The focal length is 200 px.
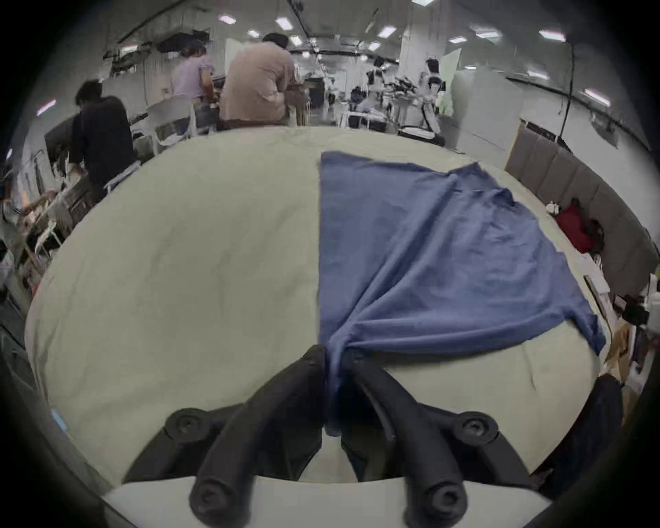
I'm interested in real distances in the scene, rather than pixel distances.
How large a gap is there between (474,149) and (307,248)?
11.391ft

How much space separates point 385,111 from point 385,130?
0.50 meters

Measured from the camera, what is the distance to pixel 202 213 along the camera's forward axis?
25.8cm

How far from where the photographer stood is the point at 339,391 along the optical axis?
8.6cm

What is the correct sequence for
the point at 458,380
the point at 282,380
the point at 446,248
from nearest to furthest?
the point at 282,380
the point at 458,380
the point at 446,248

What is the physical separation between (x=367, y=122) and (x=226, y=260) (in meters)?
3.62

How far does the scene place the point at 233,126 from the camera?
3.141ft

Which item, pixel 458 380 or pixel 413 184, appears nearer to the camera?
pixel 458 380

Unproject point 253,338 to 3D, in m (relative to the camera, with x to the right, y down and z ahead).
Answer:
(-0.064, 0.061, 0.147)

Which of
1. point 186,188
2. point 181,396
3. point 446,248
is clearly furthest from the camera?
point 186,188

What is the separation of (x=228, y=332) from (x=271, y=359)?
0.149 feet

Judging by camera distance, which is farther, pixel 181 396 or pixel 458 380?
pixel 458 380

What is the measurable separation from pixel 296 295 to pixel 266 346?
54mm

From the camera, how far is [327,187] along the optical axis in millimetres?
314

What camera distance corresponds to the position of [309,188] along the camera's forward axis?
31.3cm

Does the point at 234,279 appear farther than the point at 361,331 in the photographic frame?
Yes

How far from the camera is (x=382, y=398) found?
61 millimetres

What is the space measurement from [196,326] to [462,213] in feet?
1.33

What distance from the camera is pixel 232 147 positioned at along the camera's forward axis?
1.649 feet

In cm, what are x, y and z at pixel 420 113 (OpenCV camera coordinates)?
(135.3, -227.3, 215.3)

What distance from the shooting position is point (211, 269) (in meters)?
0.19

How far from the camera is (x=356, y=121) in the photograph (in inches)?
109.80

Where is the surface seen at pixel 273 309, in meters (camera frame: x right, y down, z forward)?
(-0.051, 0.040, 0.167)
